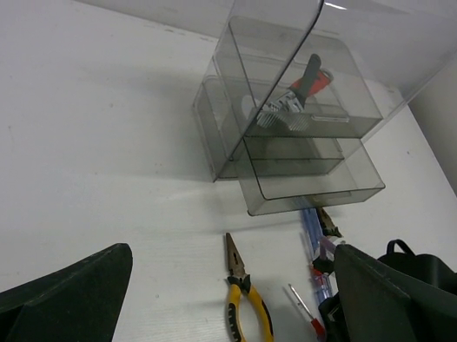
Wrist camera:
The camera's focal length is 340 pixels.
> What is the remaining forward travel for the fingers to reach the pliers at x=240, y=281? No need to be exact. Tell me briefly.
0.14 m in the pointing direction.
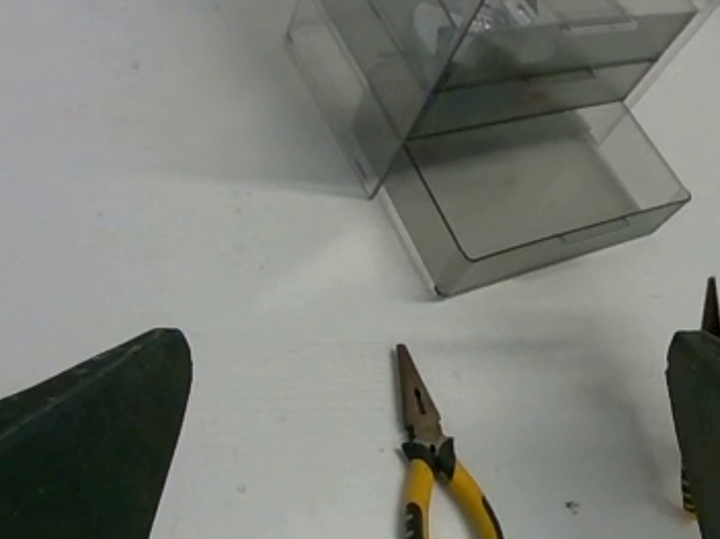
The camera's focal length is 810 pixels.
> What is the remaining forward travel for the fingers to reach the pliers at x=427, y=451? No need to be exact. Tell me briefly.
0.13 m in the pointing direction.
